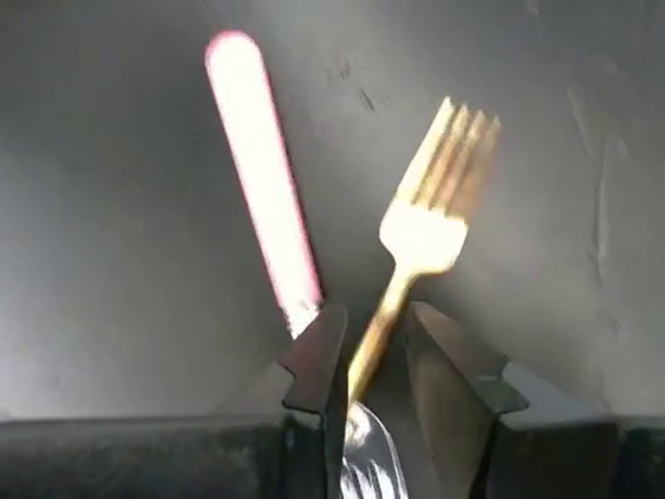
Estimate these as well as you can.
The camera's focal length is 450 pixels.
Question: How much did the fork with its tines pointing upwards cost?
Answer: I can't tell from the photo what that fork cost.

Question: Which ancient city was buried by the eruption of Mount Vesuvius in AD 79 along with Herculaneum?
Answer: Pompeii

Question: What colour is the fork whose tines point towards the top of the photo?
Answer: It is gold.

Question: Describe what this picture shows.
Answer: Two dark gripper jaws reach over a dark grey surface where a gold fork, a utensil with a pink and white handle, and part of a silvery pronged utensil are lying.

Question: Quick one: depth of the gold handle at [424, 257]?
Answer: 145 millimeters.

